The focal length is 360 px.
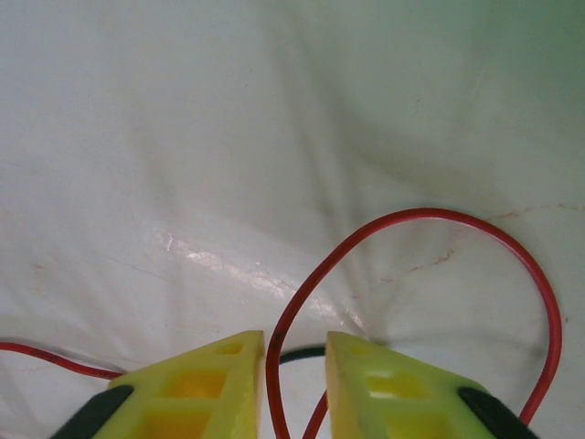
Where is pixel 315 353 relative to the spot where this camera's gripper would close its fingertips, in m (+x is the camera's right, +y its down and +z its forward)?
(0.008, 0.015, 0.036)

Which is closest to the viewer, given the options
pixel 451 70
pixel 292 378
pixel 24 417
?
pixel 451 70

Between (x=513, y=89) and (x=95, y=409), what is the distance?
0.112m

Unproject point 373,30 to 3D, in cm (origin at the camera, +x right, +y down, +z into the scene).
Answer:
(2.0, -4.7, 8.8)

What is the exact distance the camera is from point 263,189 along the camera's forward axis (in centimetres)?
10.9

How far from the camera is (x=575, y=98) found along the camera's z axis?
8.8 centimetres

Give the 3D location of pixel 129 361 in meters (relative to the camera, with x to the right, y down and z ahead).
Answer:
(-0.066, 0.058, 0.146)

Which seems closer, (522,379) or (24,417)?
(522,379)

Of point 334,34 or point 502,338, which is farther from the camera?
point 502,338

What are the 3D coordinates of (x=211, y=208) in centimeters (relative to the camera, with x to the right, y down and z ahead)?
(-2.5, -0.3, 11.4)

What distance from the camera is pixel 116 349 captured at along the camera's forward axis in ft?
0.474

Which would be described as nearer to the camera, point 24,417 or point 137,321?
point 137,321

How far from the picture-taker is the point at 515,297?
0.363 ft

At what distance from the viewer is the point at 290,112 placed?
0.099 meters

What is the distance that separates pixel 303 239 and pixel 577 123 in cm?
7.9

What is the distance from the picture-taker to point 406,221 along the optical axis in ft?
0.349

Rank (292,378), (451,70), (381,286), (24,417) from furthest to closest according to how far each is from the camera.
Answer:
1. (24,417)
2. (292,378)
3. (381,286)
4. (451,70)

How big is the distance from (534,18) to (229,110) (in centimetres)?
7.8

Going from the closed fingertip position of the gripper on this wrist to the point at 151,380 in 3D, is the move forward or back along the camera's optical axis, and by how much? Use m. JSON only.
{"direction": "back", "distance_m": 0.028}

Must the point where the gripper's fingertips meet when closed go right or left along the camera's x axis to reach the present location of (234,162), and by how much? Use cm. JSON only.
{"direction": "left", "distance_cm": 1.8}

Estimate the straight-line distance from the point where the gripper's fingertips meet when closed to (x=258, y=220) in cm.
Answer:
4.0

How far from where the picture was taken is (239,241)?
0.384 feet

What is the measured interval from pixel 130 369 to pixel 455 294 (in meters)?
0.130

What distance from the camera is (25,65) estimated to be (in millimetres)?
105

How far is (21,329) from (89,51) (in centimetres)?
11.8

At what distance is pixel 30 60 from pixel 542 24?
0.136 metres

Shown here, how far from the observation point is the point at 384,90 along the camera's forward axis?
0.093 metres
